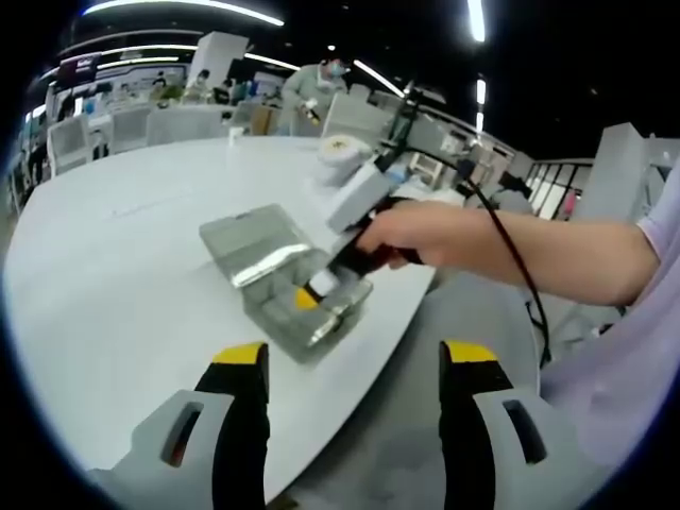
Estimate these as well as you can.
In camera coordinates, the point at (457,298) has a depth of 36.4 cm.
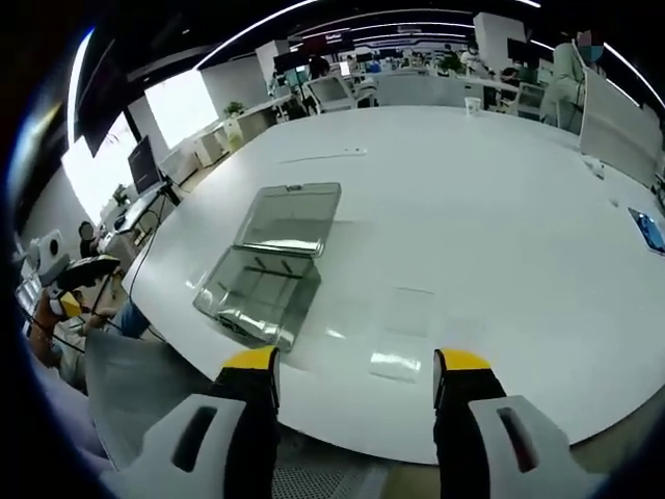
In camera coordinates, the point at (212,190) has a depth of 65.8 cm.
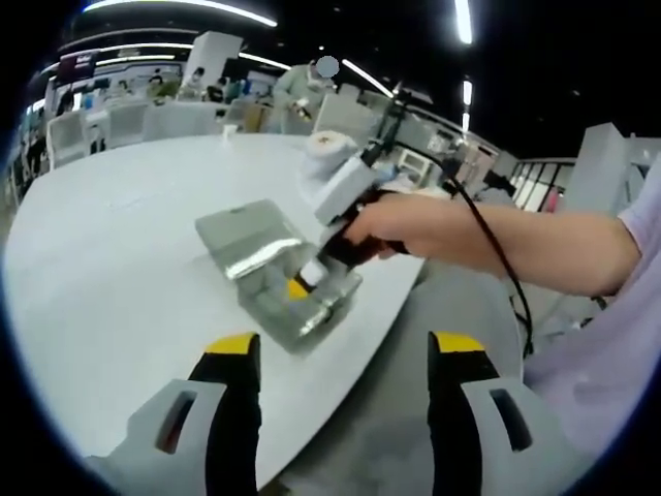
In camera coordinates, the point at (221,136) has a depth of 100.2 cm.
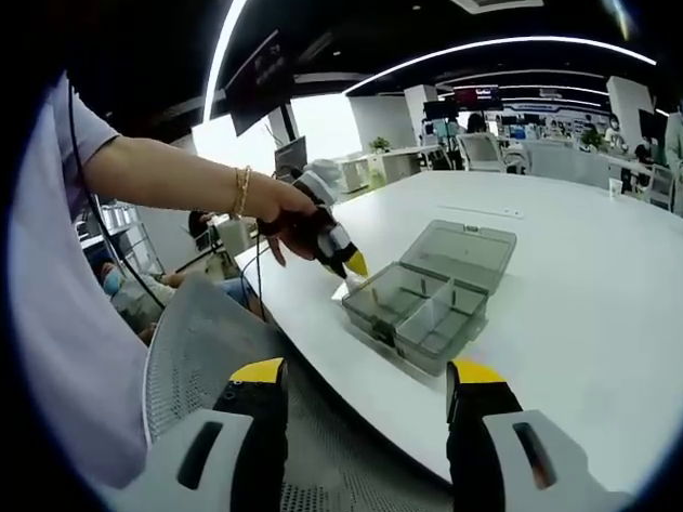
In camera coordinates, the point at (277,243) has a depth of 34.8 cm.
